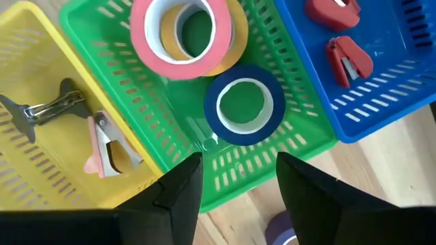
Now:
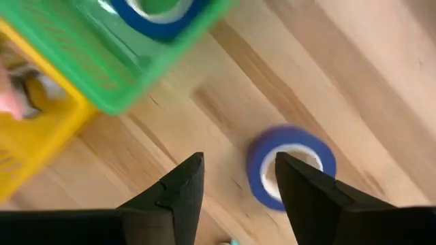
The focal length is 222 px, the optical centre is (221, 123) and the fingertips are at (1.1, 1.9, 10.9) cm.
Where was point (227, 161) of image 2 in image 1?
[252, 224]
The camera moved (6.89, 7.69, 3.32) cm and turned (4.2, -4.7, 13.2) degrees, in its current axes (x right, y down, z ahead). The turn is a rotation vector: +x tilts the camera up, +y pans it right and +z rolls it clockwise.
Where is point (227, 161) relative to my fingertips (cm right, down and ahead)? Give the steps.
In image 1: (252, 224)
Lens distortion: small
With the camera's turn undone = (252, 224) rotated by (-4.2, 4.7, -13.2) degrees = (298, 234)
Disparity in y = 234 - 161 = 73 px
Pixels from centre = 234 - 123 = 111 px
Depth = (focal length · move down - pixels from centre · move ahead) / disparity = (222 · 7.69 - 111 · 3.32) / 73 = (1707.18 - 368.52) / 73 = 1338.66 / 73 = 18.3 cm
Right of the camera = (x - centre x) · depth / focal length = (227 - 221) · 18.3 / 222 = 0.5 cm
Down from the camera = (y - centre y) · depth / focal length = (161 - 123) · 18.3 / 222 = 3.1 cm
Offset = (right, down, depth) - fingertips = (0.5, 3.1, 18.3) - (1.1, 1.9, 10.9) = (-0.6, 1.2, 7.4) cm
Is that point where the fingertips would close? no
